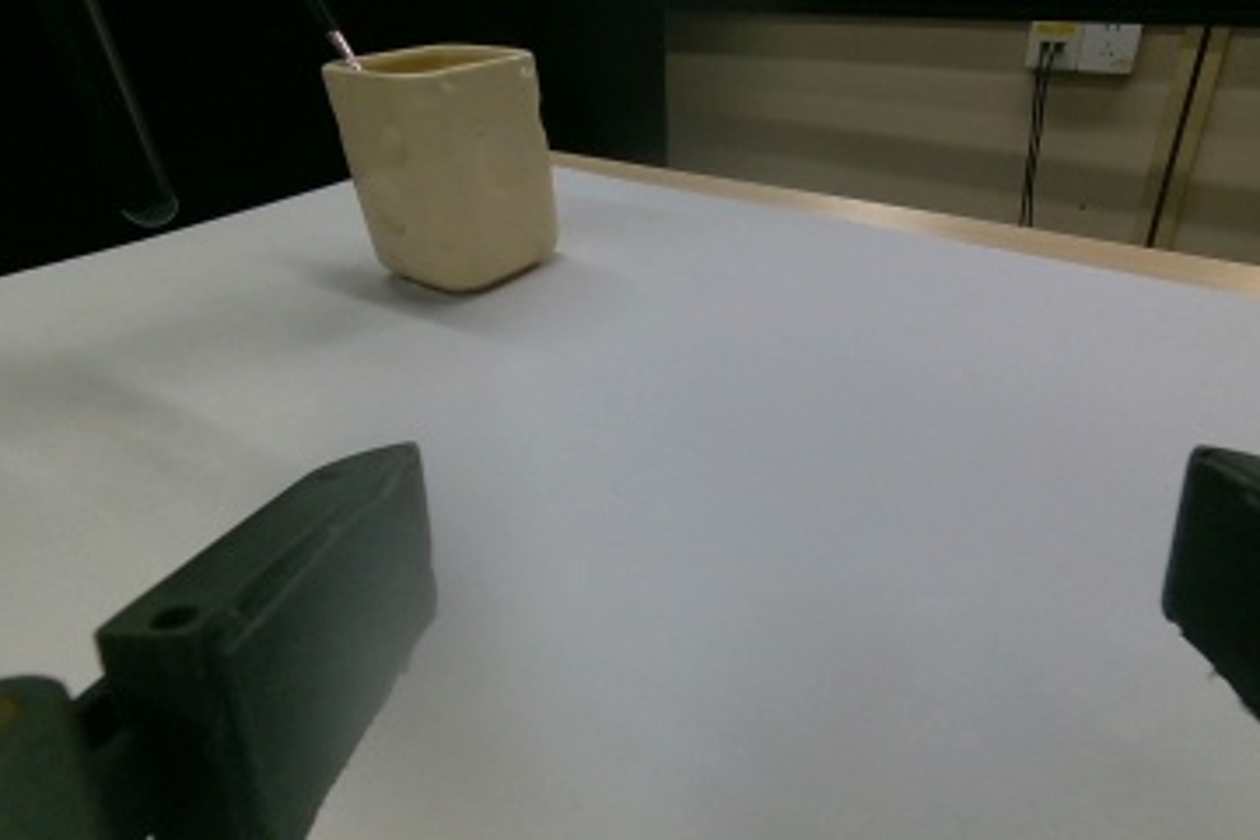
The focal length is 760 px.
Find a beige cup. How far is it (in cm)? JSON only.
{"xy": [435, 103], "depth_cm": 34.2}
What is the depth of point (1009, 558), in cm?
22.0
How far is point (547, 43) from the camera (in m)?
1.113
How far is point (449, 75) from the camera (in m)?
0.342
